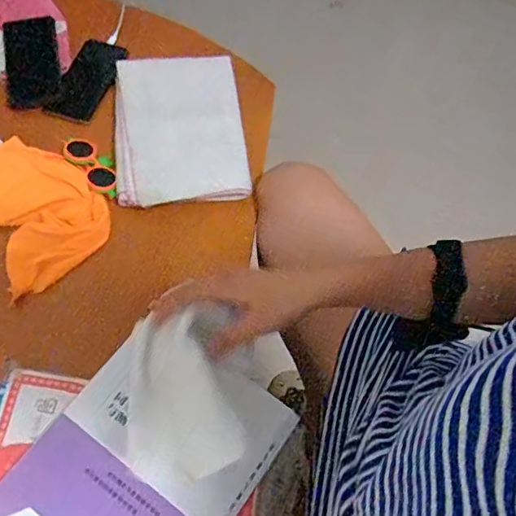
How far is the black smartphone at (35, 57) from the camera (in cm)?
77.0
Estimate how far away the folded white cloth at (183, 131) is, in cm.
72.2
